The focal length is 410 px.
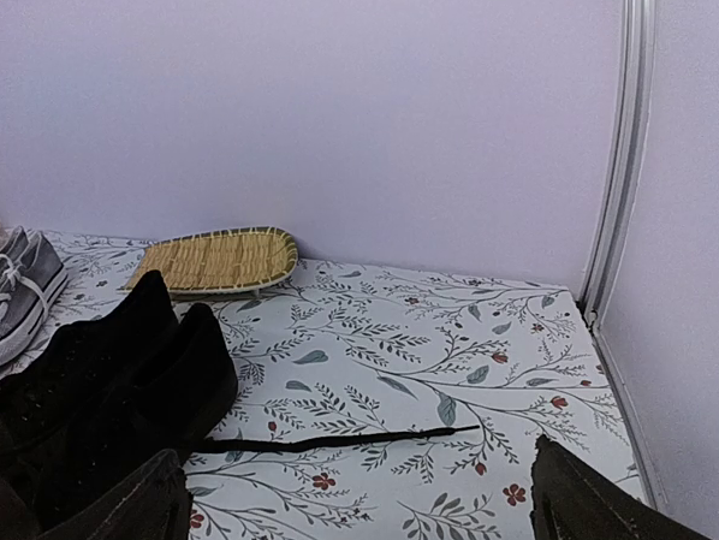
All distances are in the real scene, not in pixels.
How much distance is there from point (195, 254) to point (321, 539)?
407 millimetres

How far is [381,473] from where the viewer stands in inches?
9.92

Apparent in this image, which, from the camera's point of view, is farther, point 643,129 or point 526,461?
point 643,129

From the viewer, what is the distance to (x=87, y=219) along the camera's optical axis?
2.062 feet

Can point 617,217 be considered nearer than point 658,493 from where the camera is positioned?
No

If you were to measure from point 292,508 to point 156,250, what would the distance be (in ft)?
1.32

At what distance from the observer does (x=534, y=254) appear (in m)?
0.49

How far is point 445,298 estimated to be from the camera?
459mm

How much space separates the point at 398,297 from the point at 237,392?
218 mm

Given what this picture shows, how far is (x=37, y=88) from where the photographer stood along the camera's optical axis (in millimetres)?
531

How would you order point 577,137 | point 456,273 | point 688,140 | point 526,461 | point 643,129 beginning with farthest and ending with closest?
point 456,273 → point 577,137 → point 643,129 → point 688,140 → point 526,461

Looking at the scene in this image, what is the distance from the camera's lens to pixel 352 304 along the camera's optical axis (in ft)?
1.47

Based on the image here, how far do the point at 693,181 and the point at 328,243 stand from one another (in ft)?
1.43

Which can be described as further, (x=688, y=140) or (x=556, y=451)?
(x=688, y=140)

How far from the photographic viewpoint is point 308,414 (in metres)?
0.30

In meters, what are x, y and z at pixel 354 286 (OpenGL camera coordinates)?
(-0.006, -0.020, -0.482)

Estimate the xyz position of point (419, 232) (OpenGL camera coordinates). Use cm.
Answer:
(7.5, 4.7, -51.2)

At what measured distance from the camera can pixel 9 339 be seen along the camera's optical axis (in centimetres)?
31.0

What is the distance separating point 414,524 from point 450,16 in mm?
476

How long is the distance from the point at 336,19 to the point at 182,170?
0.30 metres

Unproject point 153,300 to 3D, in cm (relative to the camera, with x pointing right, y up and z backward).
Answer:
(-18.7, -2.8, -34.0)

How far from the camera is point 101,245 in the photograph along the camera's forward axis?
0.59 metres

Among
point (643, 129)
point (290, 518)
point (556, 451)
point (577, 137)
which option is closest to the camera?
point (556, 451)
